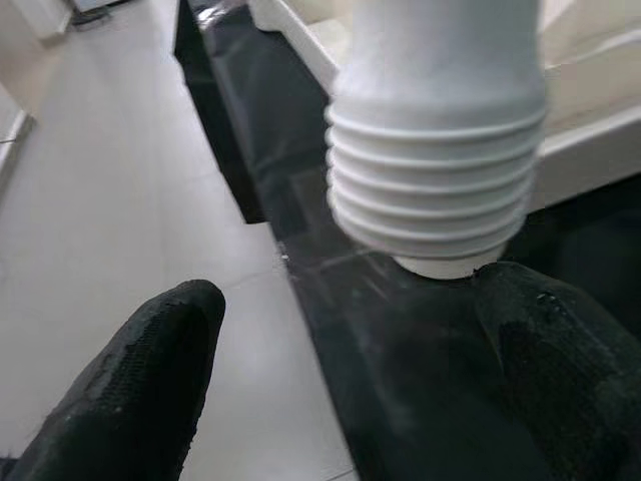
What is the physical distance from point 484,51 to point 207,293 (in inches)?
3.29

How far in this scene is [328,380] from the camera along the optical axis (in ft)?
0.54

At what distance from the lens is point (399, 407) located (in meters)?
0.15

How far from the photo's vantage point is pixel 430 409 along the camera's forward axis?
14.8 cm

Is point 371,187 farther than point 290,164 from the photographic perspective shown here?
No

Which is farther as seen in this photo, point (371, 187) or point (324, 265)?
point (324, 265)

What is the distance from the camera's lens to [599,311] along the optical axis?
6.9 centimetres

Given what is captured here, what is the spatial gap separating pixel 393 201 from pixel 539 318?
0.158 feet

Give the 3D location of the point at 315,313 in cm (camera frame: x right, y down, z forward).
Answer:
(-0.4, 3.2, 18.4)

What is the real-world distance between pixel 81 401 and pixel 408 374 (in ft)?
0.40

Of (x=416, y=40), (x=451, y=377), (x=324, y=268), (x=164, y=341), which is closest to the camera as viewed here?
(x=164, y=341)

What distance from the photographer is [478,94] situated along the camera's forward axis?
9.5 centimetres

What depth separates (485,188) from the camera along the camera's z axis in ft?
0.34

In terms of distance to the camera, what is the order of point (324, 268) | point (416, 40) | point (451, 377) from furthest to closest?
point (324, 268) > point (451, 377) > point (416, 40)

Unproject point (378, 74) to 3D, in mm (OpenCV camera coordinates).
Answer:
(13, -41, 102)

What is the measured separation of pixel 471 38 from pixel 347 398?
12.8 centimetres

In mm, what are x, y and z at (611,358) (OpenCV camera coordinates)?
(43, 18, 61)

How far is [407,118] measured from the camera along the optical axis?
99mm

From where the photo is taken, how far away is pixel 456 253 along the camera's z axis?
0.376 feet

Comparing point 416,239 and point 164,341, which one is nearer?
point 164,341

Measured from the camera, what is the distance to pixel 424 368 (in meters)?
0.16

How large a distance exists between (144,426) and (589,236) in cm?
18.0
